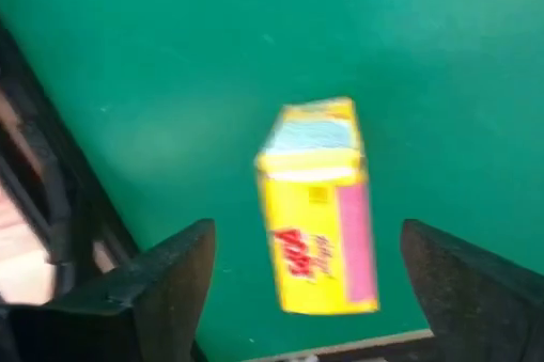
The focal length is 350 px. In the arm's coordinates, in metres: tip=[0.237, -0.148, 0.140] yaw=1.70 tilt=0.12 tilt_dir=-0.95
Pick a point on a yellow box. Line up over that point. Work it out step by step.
Yellow box: pixel (311, 155)
Going straight down, the gripper lands at: (311, 197)
Gap right in the picture ≈ -0.001 m
Gap up in the picture ≈ 0.015 m
Picture right, in the arm's axes = (cos(yaw), sin(yaw)) = (cos(1.70), sin(1.70)) = (-0.129, 0.992)
Picture up, in the arm's axes = (-sin(yaw), cos(yaw)) = (-0.992, -0.129)
Move = gap right × picture right + gap up × picture up = -0.001 × (-0.129, 0.992) + 0.015 × (-0.992, -0.129) = (-0.015, -0.003) m
Goal = tip + move = (0.237, -0.148) + (-0.015, -0.003) = (0.222, -0.151) m
Distance to move = √((-0.015)² + (-0.003)²) = 0.015 m
Lined up to begin with (within 0.02 m)? 0.015 < 0.02, so yes
